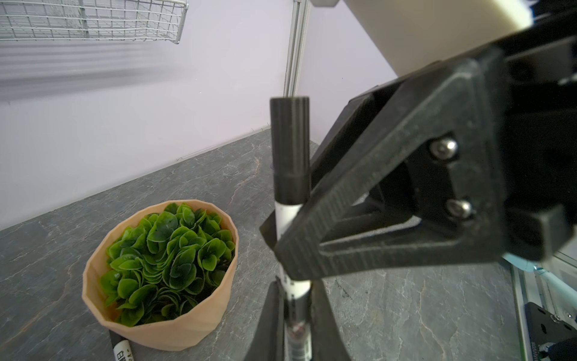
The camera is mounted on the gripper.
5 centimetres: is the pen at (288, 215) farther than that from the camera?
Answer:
yes
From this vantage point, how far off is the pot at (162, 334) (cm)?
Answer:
It's roughly 17.4 centimetres from the lens.
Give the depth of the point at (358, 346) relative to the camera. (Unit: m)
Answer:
It's 0.278 metres away.
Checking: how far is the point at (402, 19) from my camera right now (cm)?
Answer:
Somewhere near 8.4 centimetres.
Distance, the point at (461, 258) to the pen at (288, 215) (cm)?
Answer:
Estimated: 6.2 centimetres.
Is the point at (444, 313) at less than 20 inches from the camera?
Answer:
yes
